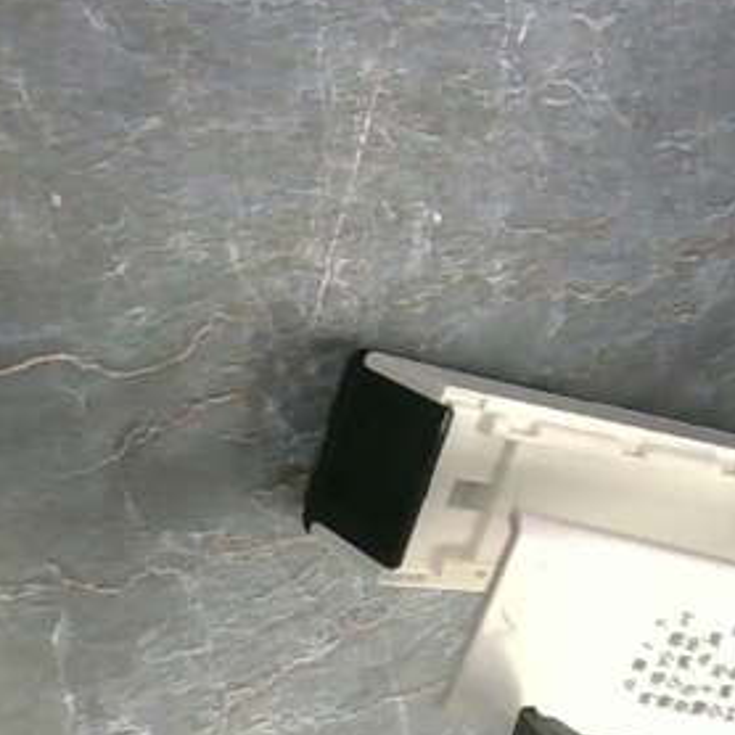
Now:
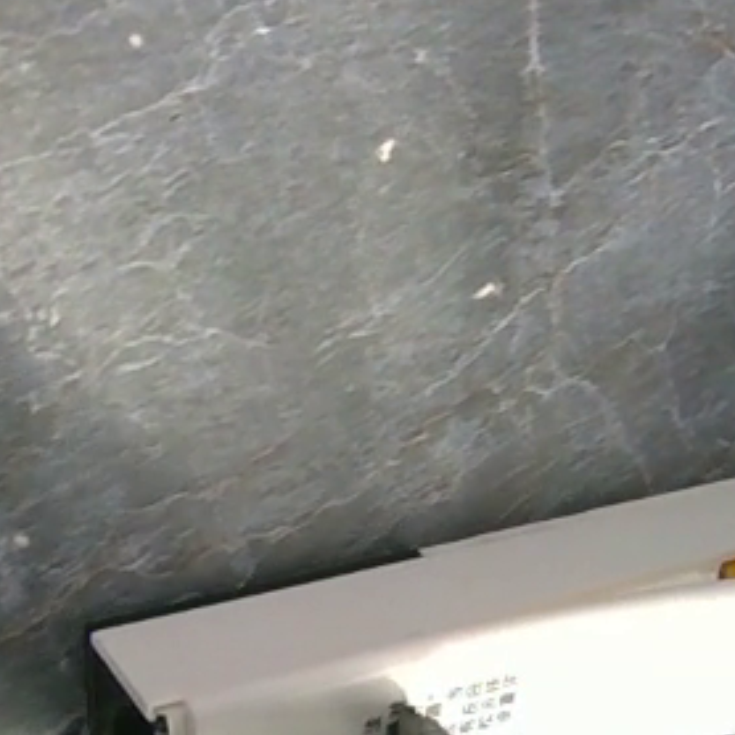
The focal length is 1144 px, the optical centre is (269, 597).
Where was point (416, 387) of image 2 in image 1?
[702, 212]
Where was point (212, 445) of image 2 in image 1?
[573, 196]
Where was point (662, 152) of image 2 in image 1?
out of view
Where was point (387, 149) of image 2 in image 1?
out of view
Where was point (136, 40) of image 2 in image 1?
out of view
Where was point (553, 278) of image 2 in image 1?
out of view
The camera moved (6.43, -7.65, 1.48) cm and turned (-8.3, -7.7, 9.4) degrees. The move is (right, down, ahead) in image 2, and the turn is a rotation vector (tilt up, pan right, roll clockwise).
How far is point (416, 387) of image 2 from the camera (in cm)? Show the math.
Same point in image 1: (702, 212)
Lens distortion: small
With the camera's turn undone = (702, 212) rotated by (8.3, 7.7, -9.4) degrees = (831, -105)
Disparity in y = -105 - 387 = -492 px
Pixels from centre = -105 - 597 = -702 px
Depth = (focal length × move down - pixels from centre × move ahead) / disparity = (1144 × (-7.65) - (-702) × 1.48) / (-492) = (-8751.6 - (-1038.96)) / (-492) = -7712.64 / (-492) = 15.7 cm
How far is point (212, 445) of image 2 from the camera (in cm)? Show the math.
Same point in image 1: (573, 196)
Lens distortion: small
With the camera's turn undone = (573, 196) rotated by (8.3, 7.7, -9.4) degrees = (678, -89)
Disparity in y = -89 - 445 = -534 px
Pixels from centre = -89 - 597 = -686 px
Depth = (focal length × move down - pixels from centre × move ahead) / disparity = (1144 × (-7.65) - (-686) × 1.48) / (-534) = (-8751.6 - (-1015.28)) / (-534) = -7736.32 / (-534) = 14.5 cm
